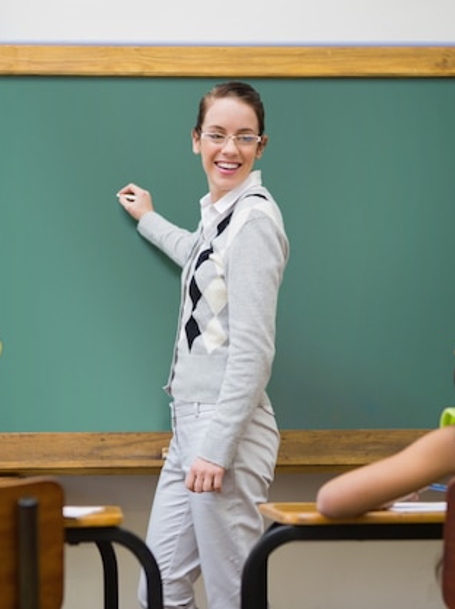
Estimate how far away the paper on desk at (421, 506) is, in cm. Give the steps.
Edge pixels: (390, 506), (446, 506)
Real size ≈ 10.4 cm
Apparent size = 446 - 390 = 56 px
Focal length ≈ 1030 px
Distance = focal length · real size / apparent size = 1030 · 10.4 / 56 = 191.3 cm
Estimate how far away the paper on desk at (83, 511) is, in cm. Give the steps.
Edge pixels: (62, 510), (102, 511)
Real size ≈ 6.8 cm
Apparent size = √((102 - 62)² + (511 - 510)²) = 40 px
Distance = focal length · real size / apparent size = 1030 · 6.8 / 40 = 175.1 cm
